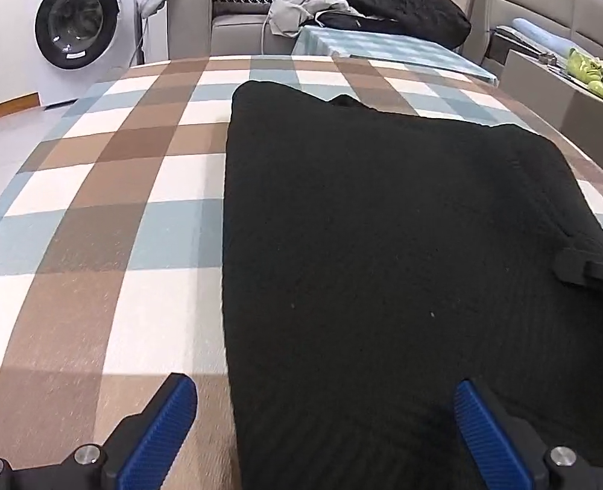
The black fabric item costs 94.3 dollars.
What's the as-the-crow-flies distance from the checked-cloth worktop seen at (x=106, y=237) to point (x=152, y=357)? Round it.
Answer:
11 centimetres.
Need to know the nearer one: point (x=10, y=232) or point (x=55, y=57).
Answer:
Point (x=10, y=232).
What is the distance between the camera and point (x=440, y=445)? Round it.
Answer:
12 centimetres.
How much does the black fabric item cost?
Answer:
The black fabric item costs 94.3 dollars.
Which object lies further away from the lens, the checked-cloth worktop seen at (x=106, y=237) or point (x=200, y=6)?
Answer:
Point (x=200, y=6).
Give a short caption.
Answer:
A black piece of fabric lies on a checked tablecloth in front of a robot gripper.
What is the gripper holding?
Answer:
The gripper doesn't appear to be holding anything; its blue-padded fingers are open over the black fabric.
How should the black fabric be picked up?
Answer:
Pinch a fold and lift gently
